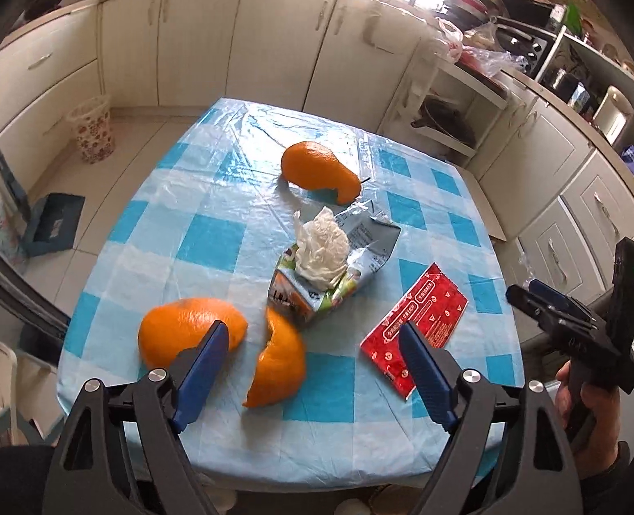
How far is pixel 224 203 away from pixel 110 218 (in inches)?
28.37

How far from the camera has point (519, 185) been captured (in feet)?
2.166

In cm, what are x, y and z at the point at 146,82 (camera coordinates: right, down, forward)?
(-82.5, -85.4, 79.0)

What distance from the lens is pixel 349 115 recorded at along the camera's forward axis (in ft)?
3.362

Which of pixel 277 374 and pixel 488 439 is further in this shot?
pixel 488 439

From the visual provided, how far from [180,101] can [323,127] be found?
101.7 centimetres

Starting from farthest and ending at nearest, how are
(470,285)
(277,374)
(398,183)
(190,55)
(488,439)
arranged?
(190,55) → (398,183) → (470,285) → (488,439) → (277,374)

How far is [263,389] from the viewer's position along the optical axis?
13.5 cm

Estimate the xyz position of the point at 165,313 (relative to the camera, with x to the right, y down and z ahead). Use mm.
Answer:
(-103, 39, 147)

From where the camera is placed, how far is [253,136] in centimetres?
32.8

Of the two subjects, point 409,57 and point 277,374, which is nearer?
point 277,374

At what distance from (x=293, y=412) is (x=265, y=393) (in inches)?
1.58

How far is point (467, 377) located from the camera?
0.220 ft

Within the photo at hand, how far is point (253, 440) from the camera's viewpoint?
0.457 feet

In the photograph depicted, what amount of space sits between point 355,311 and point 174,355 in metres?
0.154

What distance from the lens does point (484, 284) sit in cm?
29.1

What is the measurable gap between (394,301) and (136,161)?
1.088 metres

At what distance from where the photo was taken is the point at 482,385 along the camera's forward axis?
2.44 inches

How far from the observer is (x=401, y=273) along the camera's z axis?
0.865 ft

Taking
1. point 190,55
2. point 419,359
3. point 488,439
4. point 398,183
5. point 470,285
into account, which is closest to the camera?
point 419,359

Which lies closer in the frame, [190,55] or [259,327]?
[259,327]

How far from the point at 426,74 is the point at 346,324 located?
37.59 inches

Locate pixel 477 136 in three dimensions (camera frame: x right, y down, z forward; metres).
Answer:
(0.711, -0.535, 0.859)
